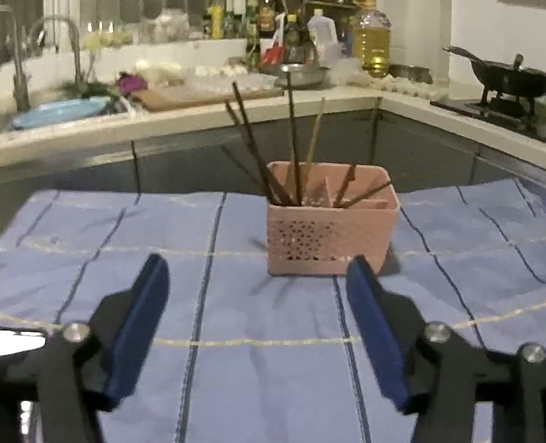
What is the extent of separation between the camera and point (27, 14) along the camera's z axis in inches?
34.03

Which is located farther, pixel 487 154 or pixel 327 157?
pixel 327 157

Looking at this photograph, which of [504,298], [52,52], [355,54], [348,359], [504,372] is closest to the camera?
[504,372]

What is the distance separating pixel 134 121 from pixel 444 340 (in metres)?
0.759

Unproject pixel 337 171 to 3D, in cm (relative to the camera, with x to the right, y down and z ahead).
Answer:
(8.8, -6.7, 47.6)

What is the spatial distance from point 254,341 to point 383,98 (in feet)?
2.944

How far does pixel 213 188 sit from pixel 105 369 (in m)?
0.821

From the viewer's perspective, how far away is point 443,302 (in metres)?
0.409

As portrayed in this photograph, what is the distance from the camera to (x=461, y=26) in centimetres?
114.4

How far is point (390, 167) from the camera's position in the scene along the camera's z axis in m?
1.080

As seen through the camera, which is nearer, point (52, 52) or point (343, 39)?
point (52, 52)

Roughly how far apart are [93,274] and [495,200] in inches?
28.91

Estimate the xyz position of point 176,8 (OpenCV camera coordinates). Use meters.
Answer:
(-0.405, -0.897, 1.265)

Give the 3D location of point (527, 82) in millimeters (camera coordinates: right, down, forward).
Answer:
(734, -366, 759)

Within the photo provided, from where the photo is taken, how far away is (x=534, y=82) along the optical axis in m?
0.748

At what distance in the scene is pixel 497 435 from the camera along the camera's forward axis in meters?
0.065

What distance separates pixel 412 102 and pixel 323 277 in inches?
29.54

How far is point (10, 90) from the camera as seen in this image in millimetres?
878

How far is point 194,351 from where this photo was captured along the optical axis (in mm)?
343

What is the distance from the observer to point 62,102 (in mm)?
880

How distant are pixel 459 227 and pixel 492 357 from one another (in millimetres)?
552

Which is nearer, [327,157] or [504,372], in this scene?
[504,372]

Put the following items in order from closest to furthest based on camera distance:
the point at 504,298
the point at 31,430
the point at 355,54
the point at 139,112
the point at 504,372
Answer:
the point at 504,372 < the point at 31,430 < the point at 504,298 < the point at 139,112 < the point at 355,54
